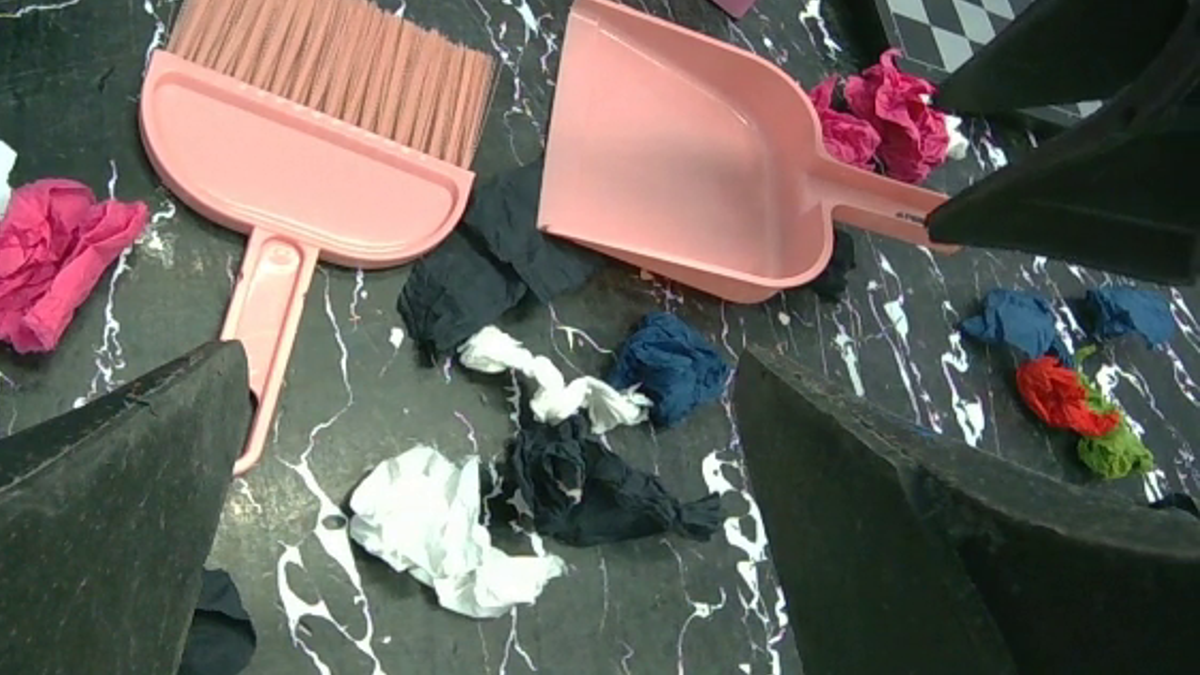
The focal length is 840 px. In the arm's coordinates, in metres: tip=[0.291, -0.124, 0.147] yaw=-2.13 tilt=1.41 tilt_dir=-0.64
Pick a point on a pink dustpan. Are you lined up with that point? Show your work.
Pink dustpan: at (690, 169)
Where the gripper would land if it went straight down: (295, 513)
Error right in the image ≈ 0.161 m
Error up in the image ≈ 0.172 m
Image right, in the arm's axes = (cos(yaw), sin(yaw)) = (cos(-2.13), sin(-2.13)) = (-0.531, -0.848)
Image up, in the arm's axes = (-sin(yaw), cos(yaw)) = (0.848, -0.531)
Move = error right × image right + error up × image up = 0.161 × (-0.531, -0.848) + 0.172 × (0.848, -0.531) = (0.060, -0.228) m
Target = tip + move = (0.291, -0.124) + (0.060, -0.228) = (0.351, -0.352) m
Length of the move = √(0.060² + (-0.228)²) = 0.236 m
Lined up (within 0.02 m)? 0.236 ≥ 0.02, so no
